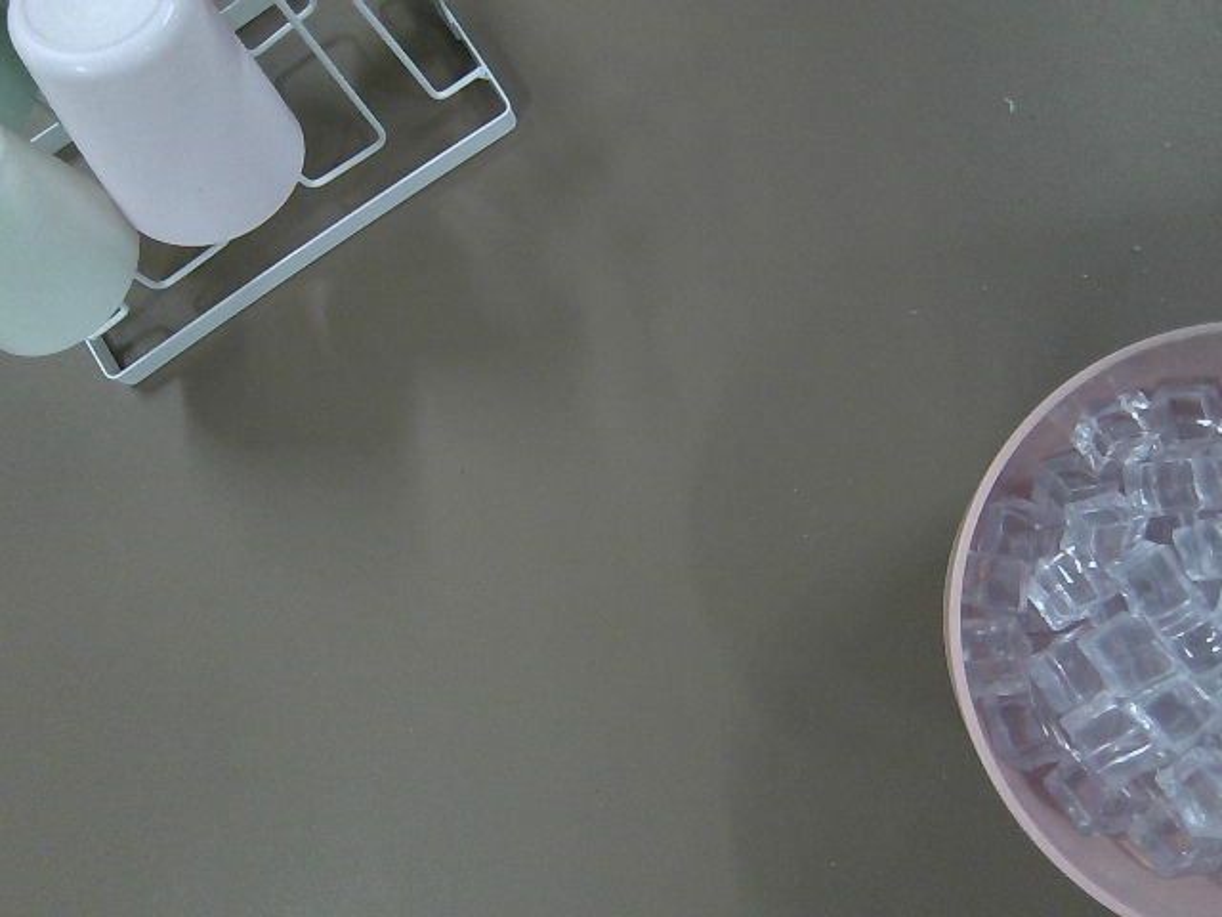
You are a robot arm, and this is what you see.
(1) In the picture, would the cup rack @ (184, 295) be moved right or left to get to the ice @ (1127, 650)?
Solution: Right
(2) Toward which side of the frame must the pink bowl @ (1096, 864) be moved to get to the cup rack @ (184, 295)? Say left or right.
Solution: Left
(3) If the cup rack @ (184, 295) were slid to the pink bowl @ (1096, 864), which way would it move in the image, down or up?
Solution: Down
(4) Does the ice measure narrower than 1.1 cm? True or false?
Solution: False
